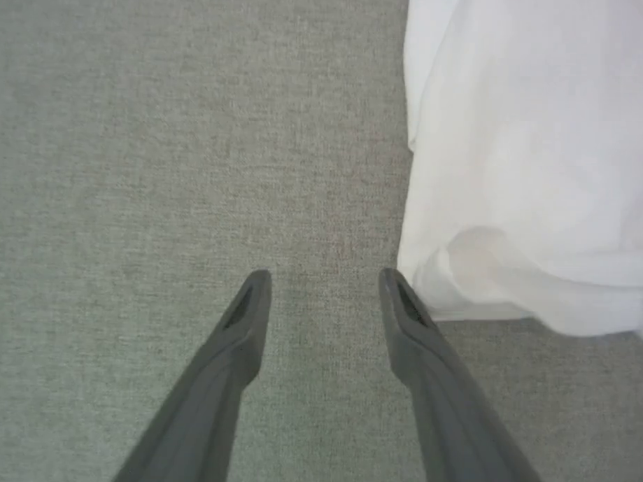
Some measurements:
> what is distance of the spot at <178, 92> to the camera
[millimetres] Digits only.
146
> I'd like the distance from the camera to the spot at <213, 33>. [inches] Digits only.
5.7
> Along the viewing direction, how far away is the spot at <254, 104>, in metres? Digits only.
0.146
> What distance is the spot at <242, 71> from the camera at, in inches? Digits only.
5.8
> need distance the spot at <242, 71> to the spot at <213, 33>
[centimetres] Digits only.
2.1
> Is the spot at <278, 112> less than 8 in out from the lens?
Yes.
